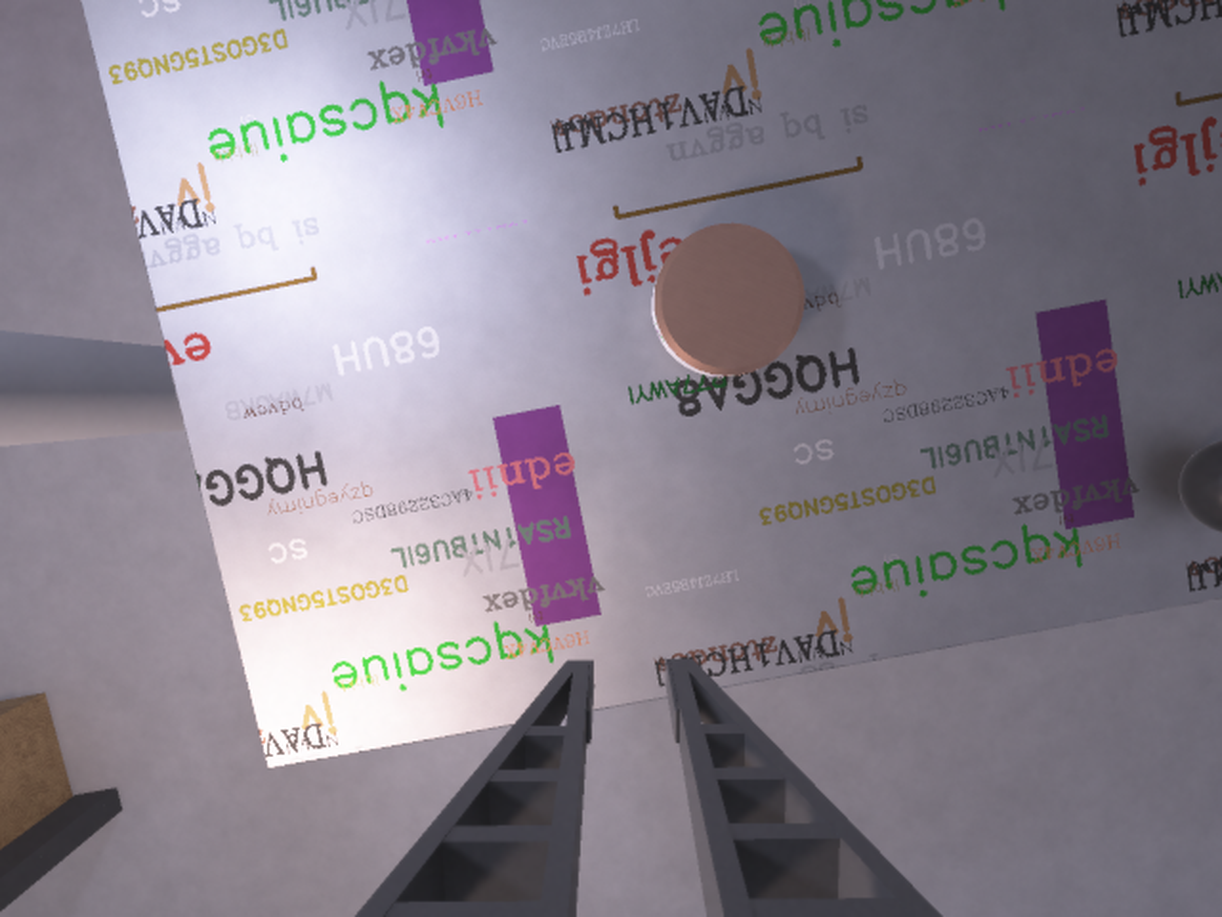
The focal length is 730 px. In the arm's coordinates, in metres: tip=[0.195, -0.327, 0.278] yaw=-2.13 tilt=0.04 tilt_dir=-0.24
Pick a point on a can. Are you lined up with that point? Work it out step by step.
Can: pixel (728, 300)
Where the gripper would land: (625, 476)
Gap right in the picture ~ 0.058 m
Gap up in the picture ~ 0.101 m
Picture right, in the arm's axes = (cos(yaw), sin(yaw)) = (cos(-2.13), sin(-2.13)) = (-0.531, -0.848)
Picture up, in the arm's axes = (-sin(yaw), cos(yaw)) = (0.848, -0.531)
Move = gap right * picture right + gap up * picture up = 0.058 * (-0.531, -0.848) + 0.101 * (0.848, -0.531) = (0.055, -0.103) m
New position = tip + move = (0.195, -0.327) + (0.055, -0.103) = (0.250, -0.430) m
Length of the move = sqrt(0.055**2 + (-0.103)**2) = 0.117 m
Lined up (within 0.02 m)? 0.117 >= 0.02, so no
